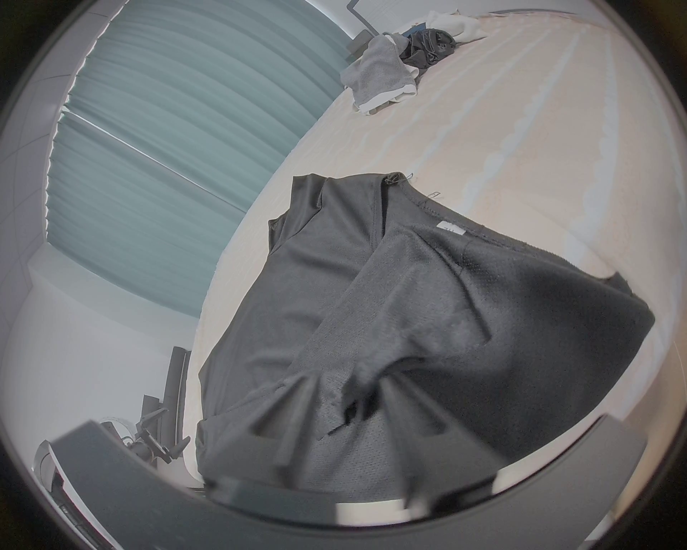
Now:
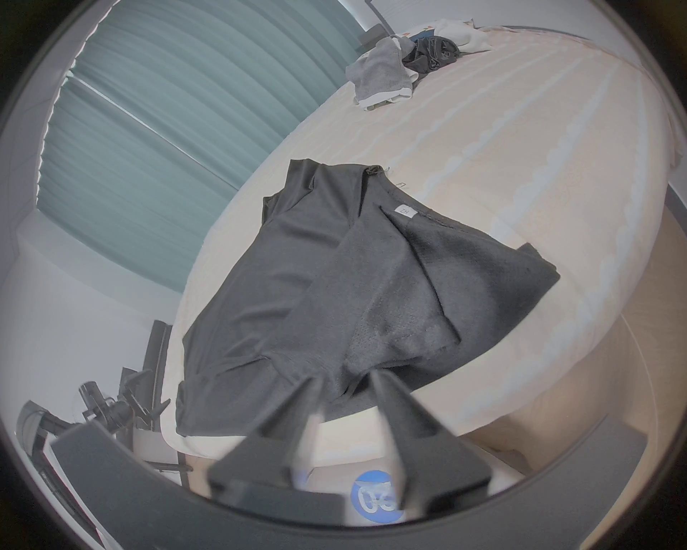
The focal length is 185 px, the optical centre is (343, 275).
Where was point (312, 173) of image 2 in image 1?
[319, 189]
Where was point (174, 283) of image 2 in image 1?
[191, 309]
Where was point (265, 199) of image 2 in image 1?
[271, 222]
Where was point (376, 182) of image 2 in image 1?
[400, 194]
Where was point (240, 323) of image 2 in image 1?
[254, 368]
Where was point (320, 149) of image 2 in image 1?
[324, 162]
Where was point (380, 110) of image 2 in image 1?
[384, 112]
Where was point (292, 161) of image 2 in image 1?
[295, 178]
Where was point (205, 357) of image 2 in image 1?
[221, 398]
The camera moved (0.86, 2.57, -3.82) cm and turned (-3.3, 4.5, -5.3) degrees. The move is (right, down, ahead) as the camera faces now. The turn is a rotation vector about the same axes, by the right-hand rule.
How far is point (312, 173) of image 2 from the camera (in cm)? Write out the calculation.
In image 1: (319, 189)
Lens distortion: too large to triangulate
Estimated depth ≈ 29.6 cm
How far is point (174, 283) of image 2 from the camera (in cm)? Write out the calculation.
In image 1: (191, 309)
Lens distortion: too large to triangulate
Estimated depth ≈ 184.7 cm
